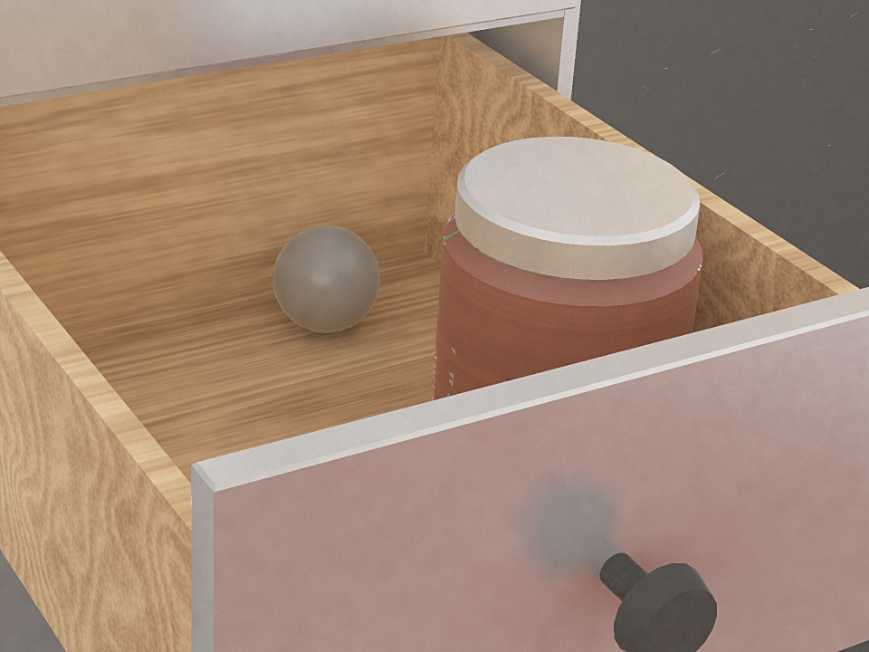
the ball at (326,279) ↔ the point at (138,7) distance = 147 mm
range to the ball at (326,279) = 705 mm
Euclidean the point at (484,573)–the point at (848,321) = 119 mm
